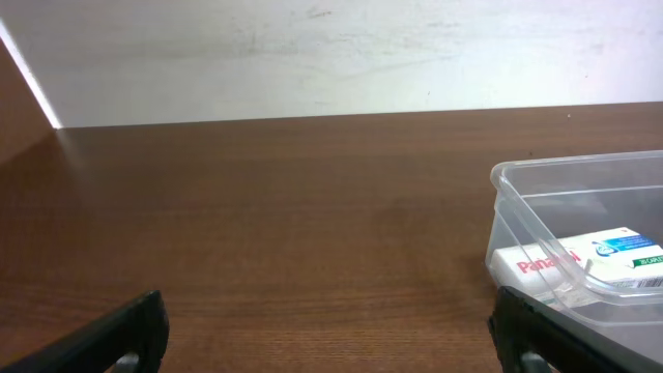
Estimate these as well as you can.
L/R of the container seen at 567,197 w.r.t. gripper: right
the container seen at 567,197 forward separation from the gripper tips along the approach axis: 19 centimeters
